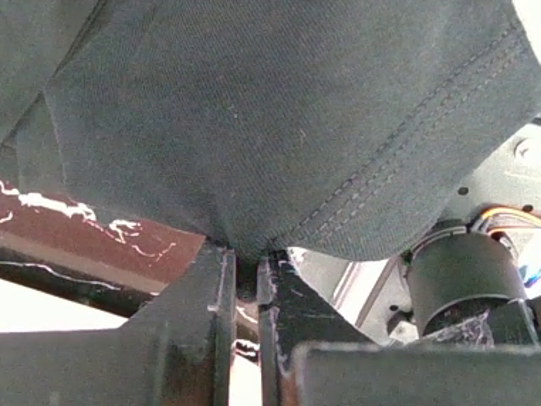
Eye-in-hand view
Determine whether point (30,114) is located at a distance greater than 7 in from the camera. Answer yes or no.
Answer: Yes
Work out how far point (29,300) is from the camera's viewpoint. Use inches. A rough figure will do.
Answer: 15 in
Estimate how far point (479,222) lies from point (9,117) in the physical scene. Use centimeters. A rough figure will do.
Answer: 28 cm
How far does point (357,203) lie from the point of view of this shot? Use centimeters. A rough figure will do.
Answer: 14 cm
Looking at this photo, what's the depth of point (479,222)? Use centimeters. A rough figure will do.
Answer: 33 cm
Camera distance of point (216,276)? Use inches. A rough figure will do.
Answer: 4 in
